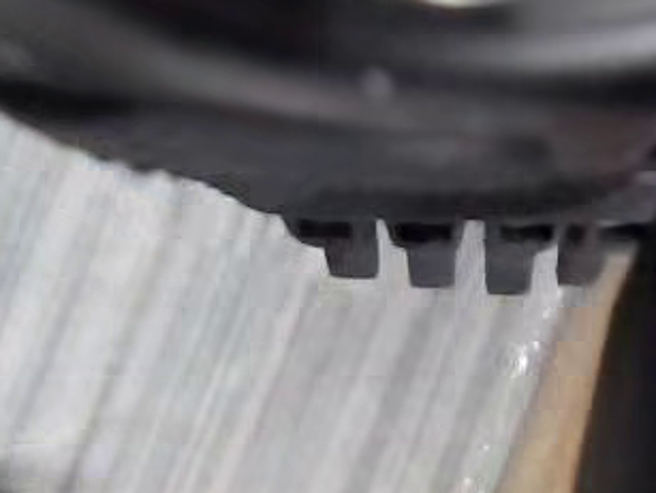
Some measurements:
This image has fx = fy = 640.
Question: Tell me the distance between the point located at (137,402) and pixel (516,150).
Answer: My estimate is 65.7 cm.

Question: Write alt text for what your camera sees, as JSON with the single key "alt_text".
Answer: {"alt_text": "Blurry close-up of a dark, curved part with a row of short, blocky teeth along its lower edge, above a pale grey streaked surface with a tan strip at the right."}

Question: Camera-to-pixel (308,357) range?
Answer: Roughly 69.4 cm.

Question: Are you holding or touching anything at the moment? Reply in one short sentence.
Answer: I can't tell, because the view is a blurry close-up and no gripper fingers can be clearly made out.

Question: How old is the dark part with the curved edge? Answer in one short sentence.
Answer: I can't tell its age from this photo.

